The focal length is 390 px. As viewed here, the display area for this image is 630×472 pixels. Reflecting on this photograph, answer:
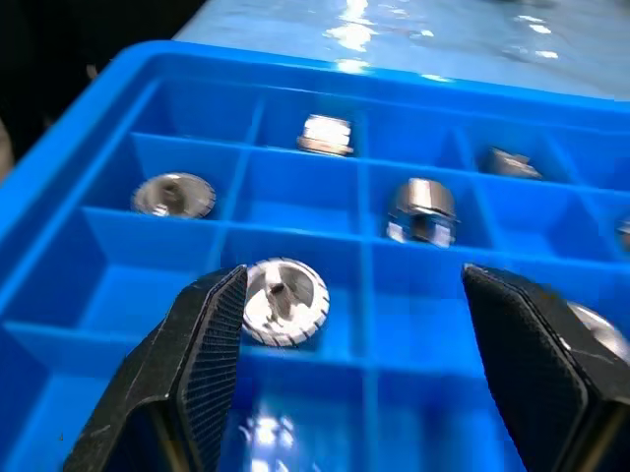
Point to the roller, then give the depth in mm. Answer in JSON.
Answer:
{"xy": [284, 300], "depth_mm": 135}

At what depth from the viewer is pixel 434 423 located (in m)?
0.126

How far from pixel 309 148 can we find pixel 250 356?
10.8cm

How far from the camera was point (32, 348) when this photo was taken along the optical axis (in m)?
0.110

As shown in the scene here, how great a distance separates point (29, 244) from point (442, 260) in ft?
0.462

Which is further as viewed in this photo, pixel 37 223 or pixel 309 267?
pixel 309 267

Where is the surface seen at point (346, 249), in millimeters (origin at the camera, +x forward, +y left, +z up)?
(149, -14, -5)

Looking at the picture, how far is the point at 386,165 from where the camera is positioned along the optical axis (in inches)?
6.88

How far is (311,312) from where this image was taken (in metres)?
0.134

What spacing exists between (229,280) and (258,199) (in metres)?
0.101

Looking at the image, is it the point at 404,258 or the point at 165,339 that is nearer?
the point at 165,339

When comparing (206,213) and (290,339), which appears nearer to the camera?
(290,339)

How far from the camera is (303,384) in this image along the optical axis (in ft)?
0.405

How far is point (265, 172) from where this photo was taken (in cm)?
17.8

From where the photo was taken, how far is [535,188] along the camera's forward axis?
181mm

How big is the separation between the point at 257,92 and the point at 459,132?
10.5cm

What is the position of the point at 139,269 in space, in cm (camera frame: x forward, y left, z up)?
(15.4, 6.8, -1.3)

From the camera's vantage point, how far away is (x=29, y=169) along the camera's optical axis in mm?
128
